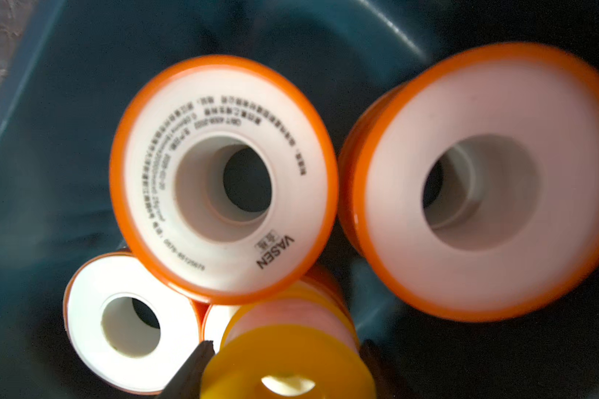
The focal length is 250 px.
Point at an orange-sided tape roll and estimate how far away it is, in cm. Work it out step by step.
Position in the image: (513, 113)
Edge pixels: (427, 70), (558, 297)
Span in pixels = sqrt((558 - 427)^2 + (297 - 70)^2) = 262 px
True span: about 6.9 cm
Distance = focal length * true span / span in pixels = 250 * 6.9 / 262 = 6.6 cm
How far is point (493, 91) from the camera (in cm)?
6.3
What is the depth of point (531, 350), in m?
0.074
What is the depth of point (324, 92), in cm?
11.3
